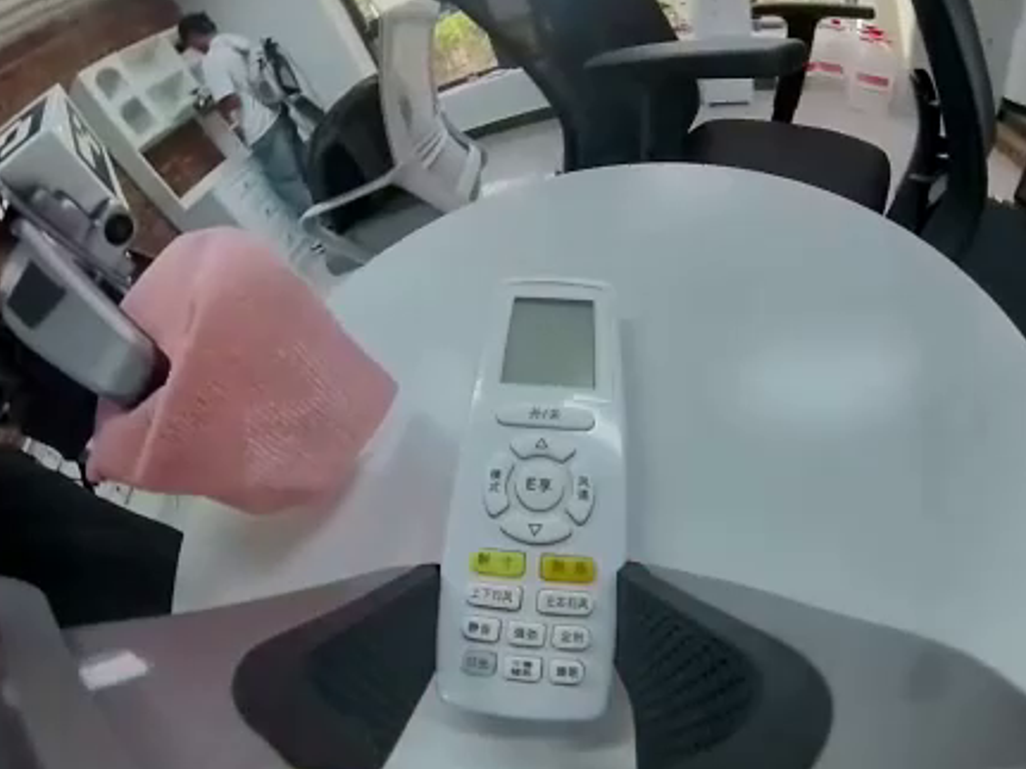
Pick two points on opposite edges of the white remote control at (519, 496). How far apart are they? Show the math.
True span ≈ 4.8 cm
Opposite edges: (455, 490), (624, 507)
Apparent span = √((624 − 455)² + (507 − 490)²) = 170 px
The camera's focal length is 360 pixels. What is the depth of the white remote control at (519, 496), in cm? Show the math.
Distance from the camera = focal length × true span / apparent span = 360 × 4.8 / 170 = 10.2 cm
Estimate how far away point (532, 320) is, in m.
0.118
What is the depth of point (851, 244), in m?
0.142
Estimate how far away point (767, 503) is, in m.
0.106
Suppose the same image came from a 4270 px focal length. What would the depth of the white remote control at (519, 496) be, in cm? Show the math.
Distance from the camera = focal length × true span / apparent span = 4270 × 4.8 / 170 = 120.6 cm
